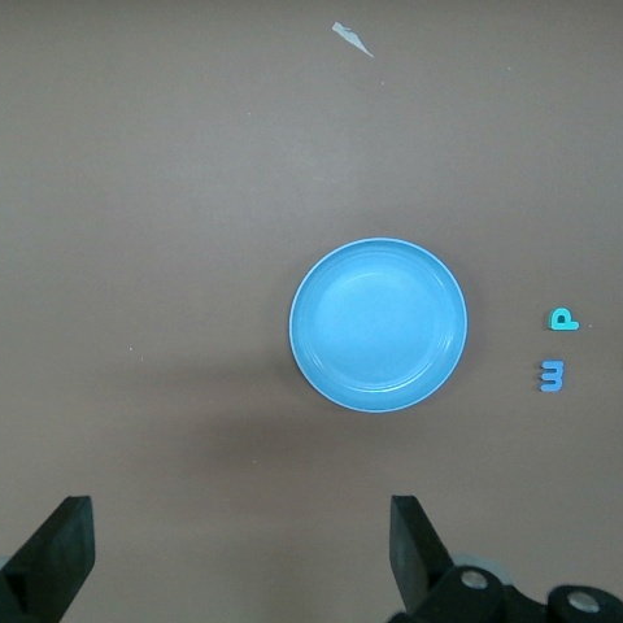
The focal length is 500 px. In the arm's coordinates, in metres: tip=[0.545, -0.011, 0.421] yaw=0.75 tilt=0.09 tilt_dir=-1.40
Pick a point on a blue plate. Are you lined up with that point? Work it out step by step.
Blue plate: at (379, 312)
Where the gripper would land: (284, 310)
Offset right in the picture ≈ 0.108 m
Offset up in the picture ≈ -0.003 m
Picture right, in the arm's axes = (cos(yaw), sin(yaw)) = (cos(0.75), sin(0.75)) = (0.732, 0.682)
Picture up, in the arm's axes = (-sin(yaw), cos(yaw)) = (-0.682, 0.732)
Move = offset right * picture right + offset up * picture up = 0.108 * (0.732, 0.682) + (-0.003) * (-0.682, 0.732) = (0.081, 0.071) m
New position = tip + move = (0.545, -0.011) + (0.081, 0.071) = (0.626, 0.060) m
Distance to move = sqrt(0.081^2 + 0.071^2) = 0.108 m
Lined up (within 0.02 m)? 0.108 >= 0.02, so no
